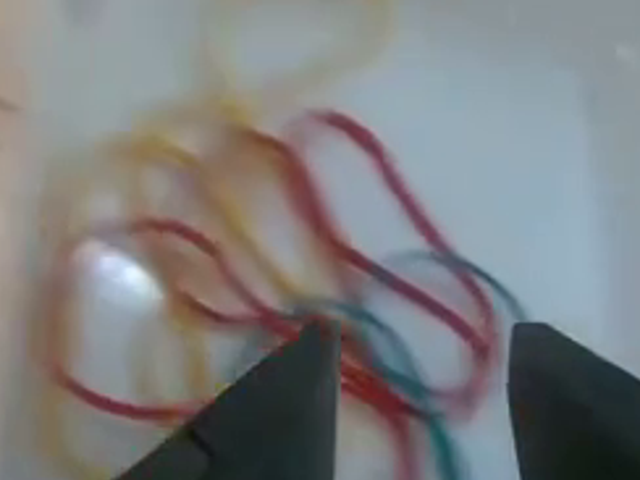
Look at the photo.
> quick q: the spot at (350, 297) under 0.08 m from the cam? Write 1 for yes and 0 for no.
0
> Need to know the nearer one: the spot at (32, 350) or the spot at (434, 1).
spot at (32, 350)
> What's the z-distance of the spot at (17, 381) from the camera? I need it in m. No need to be exact. Digits only.
0.17
> Compute the norm of the vector from the spot at (9, 158) to the spot at (56, 14). I need it in m. No need to be exact. Digits only.
0.04
